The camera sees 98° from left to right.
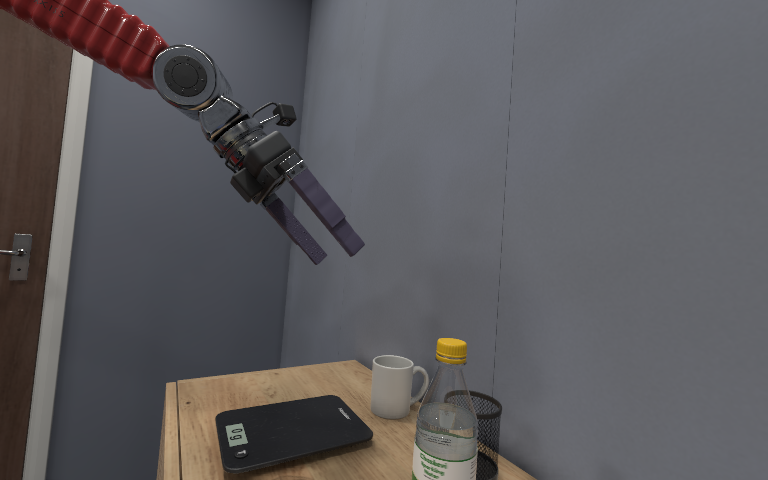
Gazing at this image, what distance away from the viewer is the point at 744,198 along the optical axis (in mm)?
331

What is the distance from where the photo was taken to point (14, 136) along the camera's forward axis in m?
1.080

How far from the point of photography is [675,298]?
0.369 metres

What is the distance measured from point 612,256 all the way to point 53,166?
1.587 meters

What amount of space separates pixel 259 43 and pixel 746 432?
70.79 inches

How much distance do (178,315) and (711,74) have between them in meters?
1.577

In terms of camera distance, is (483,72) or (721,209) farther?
(483,72)

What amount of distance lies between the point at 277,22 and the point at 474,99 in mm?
1301

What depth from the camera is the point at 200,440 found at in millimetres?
512

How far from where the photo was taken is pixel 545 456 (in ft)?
1.556

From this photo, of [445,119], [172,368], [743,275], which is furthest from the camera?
[172,368]

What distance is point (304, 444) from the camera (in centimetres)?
49.1

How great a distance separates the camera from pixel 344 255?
3.518 feet

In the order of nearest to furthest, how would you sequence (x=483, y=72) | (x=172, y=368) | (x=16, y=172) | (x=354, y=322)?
(x=483, y=72), (x=354, y=322), (x=16, y=172), (x=172, y=368)

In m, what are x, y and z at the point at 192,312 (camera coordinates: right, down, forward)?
(-0.766, 0.290, 1.347)

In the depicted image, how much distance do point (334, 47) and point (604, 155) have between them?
3.853 ft

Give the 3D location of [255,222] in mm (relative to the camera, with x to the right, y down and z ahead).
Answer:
(-563, -77, 1474)

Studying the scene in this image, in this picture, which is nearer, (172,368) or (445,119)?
(445,119)

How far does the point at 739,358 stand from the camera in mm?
324

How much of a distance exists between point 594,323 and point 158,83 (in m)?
0.606

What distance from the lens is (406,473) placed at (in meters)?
0.471

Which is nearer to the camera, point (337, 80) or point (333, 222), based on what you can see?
point (333, 222)

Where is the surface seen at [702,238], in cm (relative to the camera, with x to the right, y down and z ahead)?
(33.5, -0.2, 35.4)
